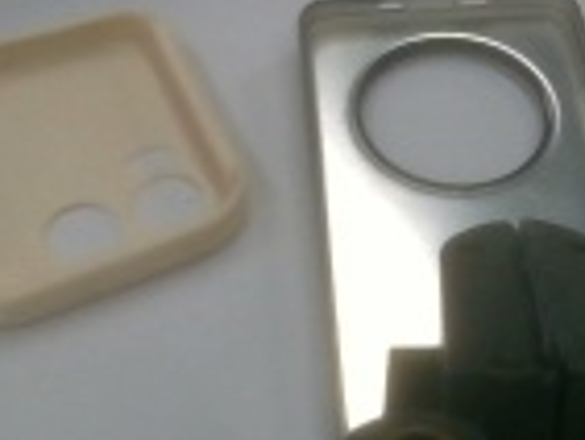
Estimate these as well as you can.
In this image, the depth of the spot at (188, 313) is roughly 8.2 inches.
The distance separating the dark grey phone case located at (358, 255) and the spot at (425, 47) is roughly 2.9 inches.
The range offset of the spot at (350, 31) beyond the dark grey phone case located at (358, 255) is 1.8 inches.
